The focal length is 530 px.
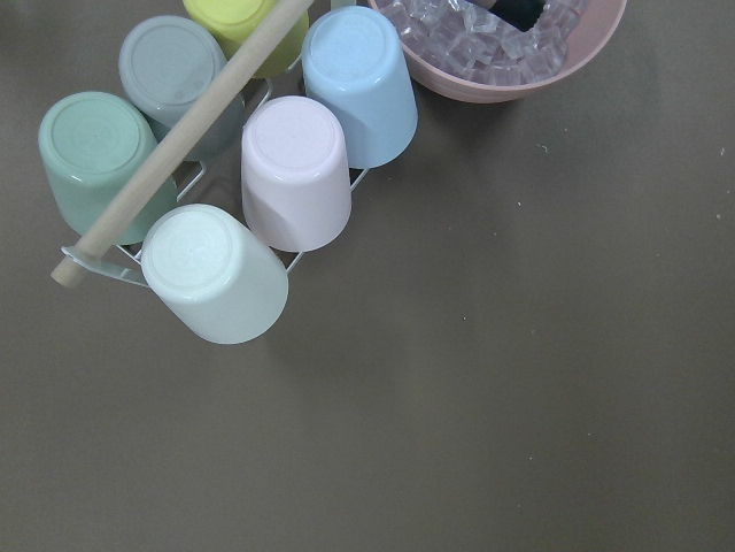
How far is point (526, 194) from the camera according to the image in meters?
0.466

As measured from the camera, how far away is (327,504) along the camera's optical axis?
1.419 ft

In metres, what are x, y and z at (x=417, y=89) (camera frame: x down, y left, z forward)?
(-0.167, -0.043, 0.470)

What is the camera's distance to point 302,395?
1.440ft

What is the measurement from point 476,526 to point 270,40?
39.0 centimetres

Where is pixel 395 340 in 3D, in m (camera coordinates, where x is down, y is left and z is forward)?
(0.052, -0.023, 0.448)

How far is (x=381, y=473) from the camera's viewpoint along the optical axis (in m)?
0.437

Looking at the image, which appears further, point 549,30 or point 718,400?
point 718,400

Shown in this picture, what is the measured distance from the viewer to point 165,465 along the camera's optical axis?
0.427 m

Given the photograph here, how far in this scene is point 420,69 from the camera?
0.382 metres

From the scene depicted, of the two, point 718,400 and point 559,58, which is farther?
point 718,400

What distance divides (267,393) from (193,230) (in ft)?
0.637

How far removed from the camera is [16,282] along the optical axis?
16.99 inches

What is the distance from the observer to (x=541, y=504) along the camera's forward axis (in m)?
0.443

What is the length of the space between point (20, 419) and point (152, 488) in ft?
0.388

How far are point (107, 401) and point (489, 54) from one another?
0.412 metres

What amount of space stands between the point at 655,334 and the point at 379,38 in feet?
1.128

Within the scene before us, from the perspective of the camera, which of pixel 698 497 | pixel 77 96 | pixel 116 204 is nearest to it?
pixel 116 204

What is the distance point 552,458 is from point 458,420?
86 mm

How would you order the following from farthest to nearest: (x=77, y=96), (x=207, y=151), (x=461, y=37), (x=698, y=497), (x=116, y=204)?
(x=698, y=497), (x=461, y=37), (x=207, y=151), (x=77, y=96), (x=116, y=204)

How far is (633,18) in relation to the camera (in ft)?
1.599

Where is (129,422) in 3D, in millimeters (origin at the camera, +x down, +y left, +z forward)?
(115, 192, 428)
